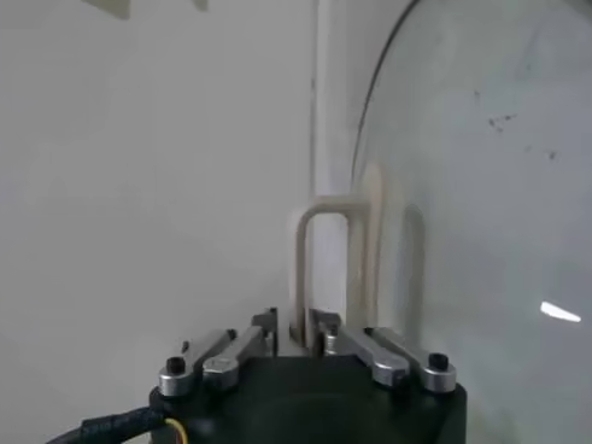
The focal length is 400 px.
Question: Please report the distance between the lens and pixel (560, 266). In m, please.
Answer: approximately 0.122 meters

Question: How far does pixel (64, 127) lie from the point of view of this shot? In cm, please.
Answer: approximately 55.8 centimeters

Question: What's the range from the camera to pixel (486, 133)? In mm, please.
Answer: approximately 157 millimeters

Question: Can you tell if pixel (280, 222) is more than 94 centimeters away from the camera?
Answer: no

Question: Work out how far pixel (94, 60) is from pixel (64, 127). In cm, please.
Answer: approximately 10.5 centimeters

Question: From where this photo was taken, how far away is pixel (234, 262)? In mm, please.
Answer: approximately 633 millimeters

